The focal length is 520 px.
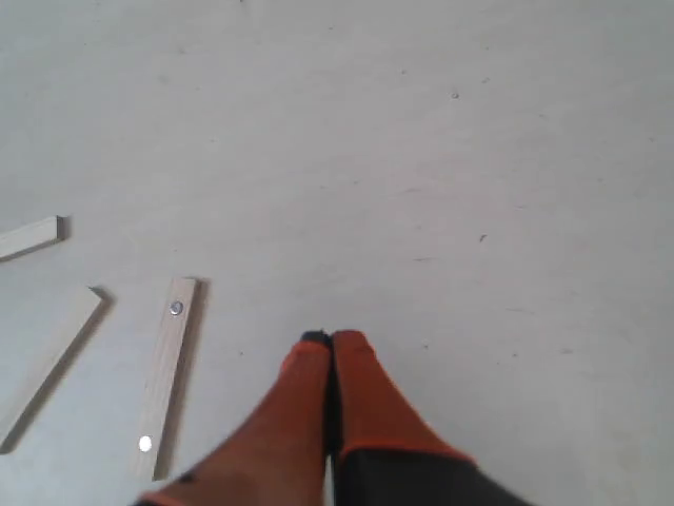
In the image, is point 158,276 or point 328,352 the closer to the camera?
point 328,352

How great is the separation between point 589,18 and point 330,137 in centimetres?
17.0

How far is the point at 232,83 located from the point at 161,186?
88 mm

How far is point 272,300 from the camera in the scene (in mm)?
307

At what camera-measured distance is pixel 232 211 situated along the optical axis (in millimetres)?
335

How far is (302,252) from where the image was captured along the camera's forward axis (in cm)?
31.2

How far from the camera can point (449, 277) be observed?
0.283 m

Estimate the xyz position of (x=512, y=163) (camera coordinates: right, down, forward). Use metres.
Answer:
(0.100, -0.038, 0.295)

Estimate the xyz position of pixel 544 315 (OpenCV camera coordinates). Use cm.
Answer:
(10.6, 4.3, 26.4)

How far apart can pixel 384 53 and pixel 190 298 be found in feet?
0.660

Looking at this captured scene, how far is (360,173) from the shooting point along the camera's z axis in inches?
12.54

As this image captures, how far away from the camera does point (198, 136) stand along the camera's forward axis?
1.187 feet

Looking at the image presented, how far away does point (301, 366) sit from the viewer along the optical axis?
97 millimetres

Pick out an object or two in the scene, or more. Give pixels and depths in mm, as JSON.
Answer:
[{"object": "holed stick", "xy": [170, 369], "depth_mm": 309}]

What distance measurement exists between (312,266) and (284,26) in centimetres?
18.1

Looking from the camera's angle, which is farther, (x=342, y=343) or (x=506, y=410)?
(x=506, y=410)

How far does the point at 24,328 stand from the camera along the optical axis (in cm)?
34.8

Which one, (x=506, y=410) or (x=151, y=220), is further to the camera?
(x=151, y=220)
